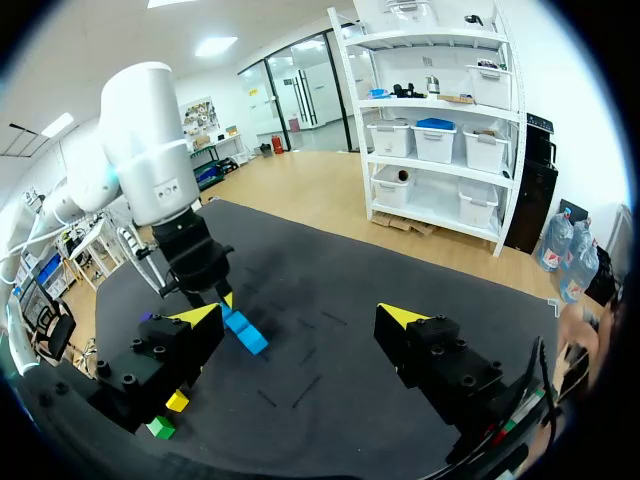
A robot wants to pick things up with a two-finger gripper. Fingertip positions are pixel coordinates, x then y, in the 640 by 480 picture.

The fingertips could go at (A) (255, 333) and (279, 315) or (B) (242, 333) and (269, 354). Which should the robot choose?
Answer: B

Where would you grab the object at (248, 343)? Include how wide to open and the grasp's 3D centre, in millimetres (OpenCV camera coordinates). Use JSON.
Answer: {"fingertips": [[243, 352], [268, 332]], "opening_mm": 52, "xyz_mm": [-79, 171, 292]}

